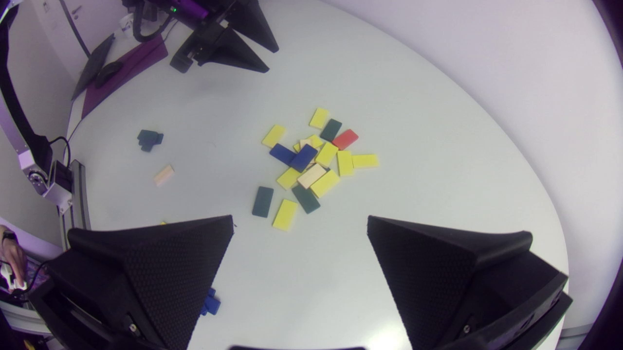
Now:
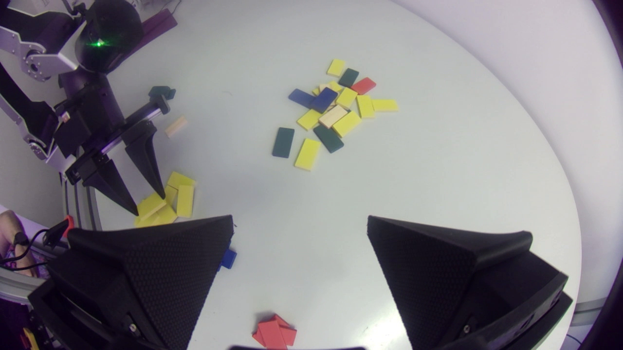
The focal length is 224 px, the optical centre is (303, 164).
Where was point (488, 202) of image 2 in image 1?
hidden
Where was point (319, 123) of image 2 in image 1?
[297, 183]
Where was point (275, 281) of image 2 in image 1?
[254, 326]
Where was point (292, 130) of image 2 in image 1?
[271, 189]
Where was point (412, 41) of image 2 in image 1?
[401, 80]
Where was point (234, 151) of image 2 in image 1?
[217, 208]
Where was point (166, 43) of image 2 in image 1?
[156, 76]
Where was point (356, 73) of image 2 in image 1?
[339, 124]
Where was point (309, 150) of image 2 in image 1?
[286, 211]
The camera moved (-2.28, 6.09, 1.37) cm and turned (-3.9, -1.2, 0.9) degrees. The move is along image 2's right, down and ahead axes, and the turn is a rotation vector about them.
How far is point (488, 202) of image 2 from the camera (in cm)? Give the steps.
Same point in image 1: hidden, so can't triangulate
Estimated depth ≈ 24.8 cm
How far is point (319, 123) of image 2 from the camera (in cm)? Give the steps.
Same point in image 1: (297, 183)
Lens distortion: small
Corrected for the turn = (297, 183) rotated by (3.9, 1.2, -0.9) degrees = (302, 168)
Shift in y = 168 - 123 = 45 px
Pixels from centre = 168 - 164 = 4 px
Depth = (focal length · move down - pixels from centre · move ahead) / shift = (224 · 6.09 - 4 · 1.37) / 45 = (1364.16 - 5.48) / 45 = 1358.68 / 45 = 30.2 cm
